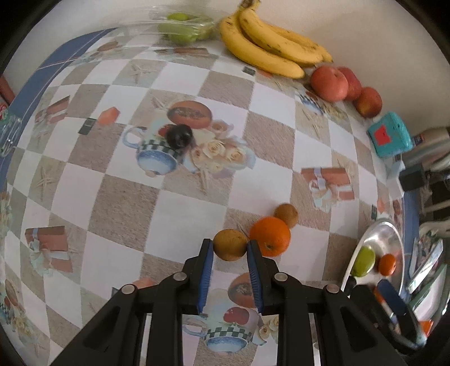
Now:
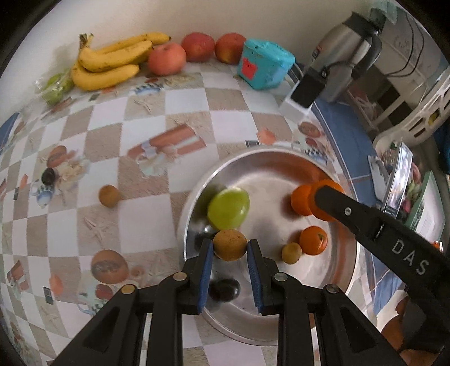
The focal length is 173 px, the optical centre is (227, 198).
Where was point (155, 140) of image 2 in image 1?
[325, 172]
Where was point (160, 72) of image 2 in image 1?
[323, 94]
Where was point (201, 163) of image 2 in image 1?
[350, 213]
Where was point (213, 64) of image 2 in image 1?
[351, 107]
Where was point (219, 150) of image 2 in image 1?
[360, 206]
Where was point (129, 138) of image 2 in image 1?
[301, 154]
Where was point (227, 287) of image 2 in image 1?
hidden
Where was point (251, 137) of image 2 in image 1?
[374, 203]
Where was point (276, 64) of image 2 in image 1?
[403, 147]
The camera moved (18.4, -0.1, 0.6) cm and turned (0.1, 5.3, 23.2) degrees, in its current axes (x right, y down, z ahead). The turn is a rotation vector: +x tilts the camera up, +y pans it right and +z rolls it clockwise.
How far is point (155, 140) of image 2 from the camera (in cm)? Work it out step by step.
Same point in image 1: (325, 172)
Lens distortion: too large to triangulate
Depth ≈ 20.9 cm
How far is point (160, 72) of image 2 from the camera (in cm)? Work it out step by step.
Same point in image 1: (323, 94)
Lens distortion: too large to triangulate
Depth ≈ 23.6 cm
